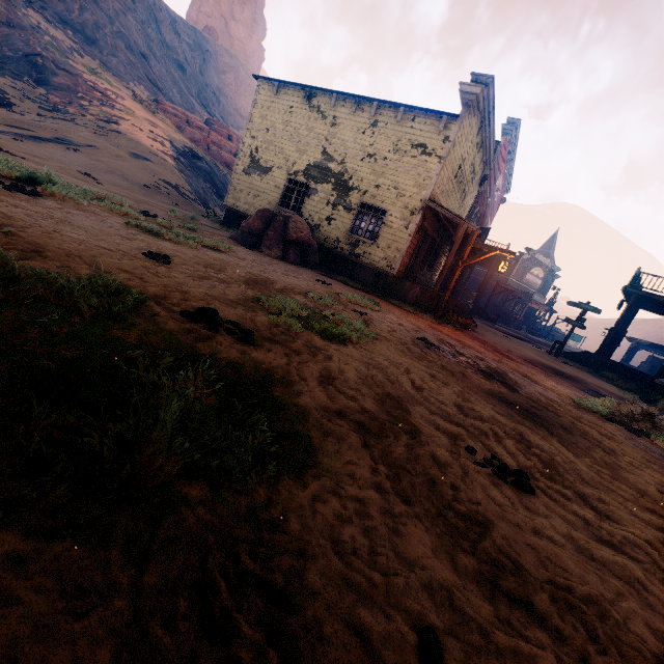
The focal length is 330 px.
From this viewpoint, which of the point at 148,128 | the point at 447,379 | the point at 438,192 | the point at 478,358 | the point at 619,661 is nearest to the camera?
the point at 619,661

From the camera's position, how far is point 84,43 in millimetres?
33312

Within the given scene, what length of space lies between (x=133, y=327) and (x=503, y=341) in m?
16.0

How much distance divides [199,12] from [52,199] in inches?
3915

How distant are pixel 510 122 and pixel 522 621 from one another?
2769 centimetres

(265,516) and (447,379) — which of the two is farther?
(447,379)

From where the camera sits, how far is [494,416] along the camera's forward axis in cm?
412

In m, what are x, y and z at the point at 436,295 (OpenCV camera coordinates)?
(4.12, -1.46, 13.12)

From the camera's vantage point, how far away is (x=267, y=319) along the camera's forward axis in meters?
4.47

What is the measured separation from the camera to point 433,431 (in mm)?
3020

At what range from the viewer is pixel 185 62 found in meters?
54.2

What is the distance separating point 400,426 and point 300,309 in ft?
10.4

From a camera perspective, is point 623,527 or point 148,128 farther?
point 148,128

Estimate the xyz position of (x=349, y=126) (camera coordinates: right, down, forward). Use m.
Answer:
(0.73, -8.82, 14.23)

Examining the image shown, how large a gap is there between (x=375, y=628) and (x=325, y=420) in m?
1.32

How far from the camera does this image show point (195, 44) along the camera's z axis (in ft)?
193

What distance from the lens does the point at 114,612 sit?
3.22ft

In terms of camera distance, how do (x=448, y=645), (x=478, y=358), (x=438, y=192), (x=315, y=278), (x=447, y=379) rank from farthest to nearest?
(x=438, y=192) → (x=315, y=278) → (x=478, y=358) → (x=447, y=379) → (x=448, y=645)

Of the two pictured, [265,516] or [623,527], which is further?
[623,527]

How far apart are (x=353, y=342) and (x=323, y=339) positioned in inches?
27.4

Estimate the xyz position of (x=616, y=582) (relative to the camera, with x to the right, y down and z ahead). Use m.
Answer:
(1.71, 1.51, 2.00)

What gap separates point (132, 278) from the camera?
3781 mm

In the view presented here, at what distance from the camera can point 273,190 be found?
1608cm
